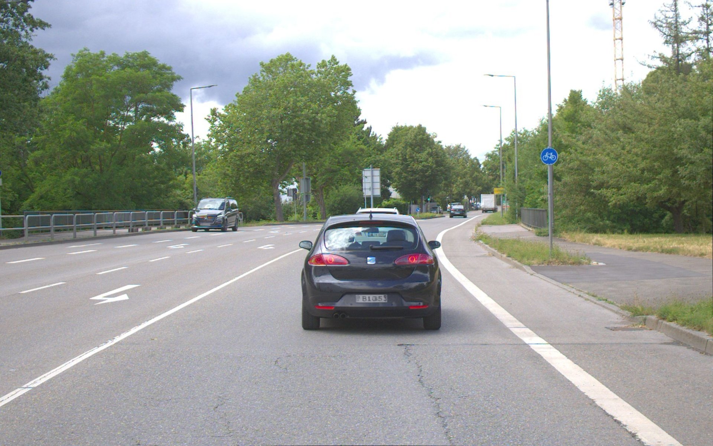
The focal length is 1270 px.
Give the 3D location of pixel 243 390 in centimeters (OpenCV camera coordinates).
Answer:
(-93, 144, 1070)

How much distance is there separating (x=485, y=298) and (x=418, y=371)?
31.5 feet

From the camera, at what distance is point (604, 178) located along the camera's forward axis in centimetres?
4619

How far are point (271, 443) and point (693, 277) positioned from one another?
18.4 m

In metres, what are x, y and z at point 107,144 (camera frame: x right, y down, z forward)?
(-14.83, -4.43, 76.46)

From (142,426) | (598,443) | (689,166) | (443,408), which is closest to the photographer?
(598,443)

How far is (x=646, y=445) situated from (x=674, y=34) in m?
74.8

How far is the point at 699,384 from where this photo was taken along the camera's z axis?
11.1 meters

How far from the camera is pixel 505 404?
1006cm

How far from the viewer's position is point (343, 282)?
14820mm

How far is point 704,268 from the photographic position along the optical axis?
2769cm

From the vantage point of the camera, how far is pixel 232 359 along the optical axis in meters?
12.9

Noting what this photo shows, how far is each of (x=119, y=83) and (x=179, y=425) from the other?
230ft

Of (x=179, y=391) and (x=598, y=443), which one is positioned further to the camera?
(x=179, y=391)

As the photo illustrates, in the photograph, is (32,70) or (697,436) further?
(32,70)

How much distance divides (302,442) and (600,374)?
4294 millimetres

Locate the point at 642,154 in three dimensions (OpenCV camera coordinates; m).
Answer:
(10.57, -2.34, 46.69)

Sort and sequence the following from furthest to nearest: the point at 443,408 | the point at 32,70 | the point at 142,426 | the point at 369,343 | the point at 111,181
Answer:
the point at 111,181
the point at 32,70
the point at 369,343
the point at 443,408
the point at 142,426

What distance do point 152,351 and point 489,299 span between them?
9.01m

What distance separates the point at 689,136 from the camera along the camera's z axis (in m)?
38.0

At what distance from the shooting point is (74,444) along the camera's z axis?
327 inches

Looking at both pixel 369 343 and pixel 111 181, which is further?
pixel 111 181

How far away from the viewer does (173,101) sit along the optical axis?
260 ft
